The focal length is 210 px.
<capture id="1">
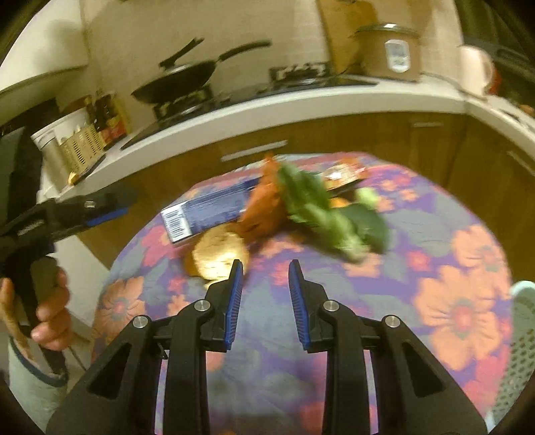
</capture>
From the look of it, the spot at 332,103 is 366 millimetres from the camera.
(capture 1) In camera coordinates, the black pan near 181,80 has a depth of 481 millimetres.
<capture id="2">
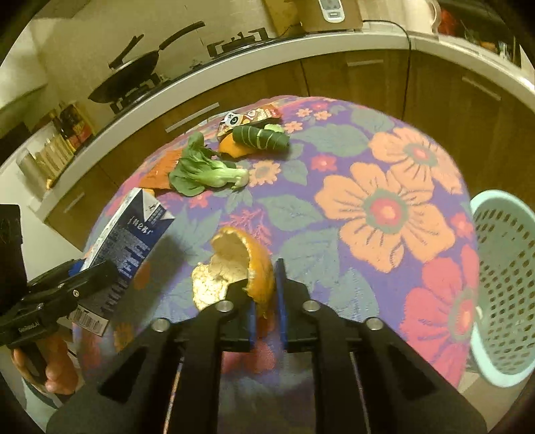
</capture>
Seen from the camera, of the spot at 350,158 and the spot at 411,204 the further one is the spot at 350,158.
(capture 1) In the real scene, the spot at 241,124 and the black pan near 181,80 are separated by 326 millimetres, point to point.
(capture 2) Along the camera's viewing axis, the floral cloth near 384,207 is 151 millimetres out.
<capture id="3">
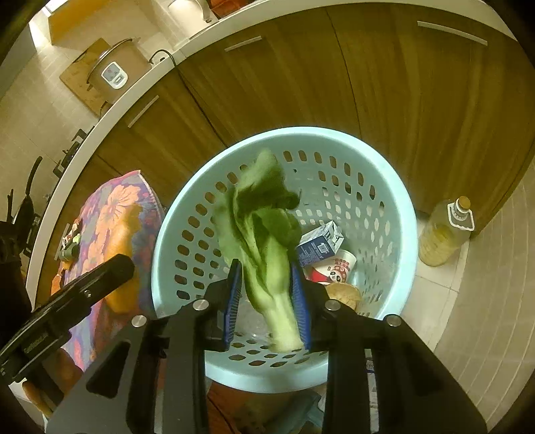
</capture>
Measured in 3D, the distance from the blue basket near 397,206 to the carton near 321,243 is 172 millimetres.
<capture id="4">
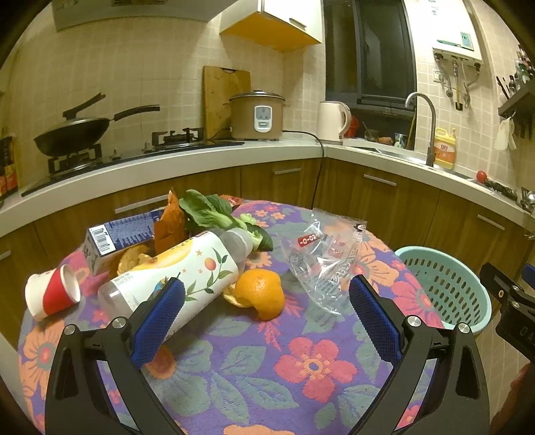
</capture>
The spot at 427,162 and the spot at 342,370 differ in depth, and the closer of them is the spot at 342,370.
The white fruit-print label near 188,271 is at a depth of 154 millimetres.
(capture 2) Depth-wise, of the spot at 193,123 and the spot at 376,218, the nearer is the spot at 376,218.
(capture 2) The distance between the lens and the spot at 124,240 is 126 millimetres.
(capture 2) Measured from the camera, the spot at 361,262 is 132 millimetres away.
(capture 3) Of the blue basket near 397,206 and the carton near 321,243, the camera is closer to the blue basket.
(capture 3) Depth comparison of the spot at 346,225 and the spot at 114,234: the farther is the spot at 346,225.
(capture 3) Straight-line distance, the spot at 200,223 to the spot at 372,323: 248 millimetres.
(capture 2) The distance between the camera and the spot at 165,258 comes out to 196 millimetres.
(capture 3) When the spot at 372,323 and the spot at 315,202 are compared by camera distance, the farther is the spot at 315,202.
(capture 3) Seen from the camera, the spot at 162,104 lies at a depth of 542 millimetres.
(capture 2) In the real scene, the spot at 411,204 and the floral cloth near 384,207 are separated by 26 millimetres, point to point.
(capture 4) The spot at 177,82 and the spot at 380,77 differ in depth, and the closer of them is the spot at 177,82.
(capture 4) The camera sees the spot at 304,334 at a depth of 170 millimetres.
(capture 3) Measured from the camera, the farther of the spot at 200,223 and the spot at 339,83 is the spot at 339,83.
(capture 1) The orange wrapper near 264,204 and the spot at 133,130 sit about 995 millimetres from each other.
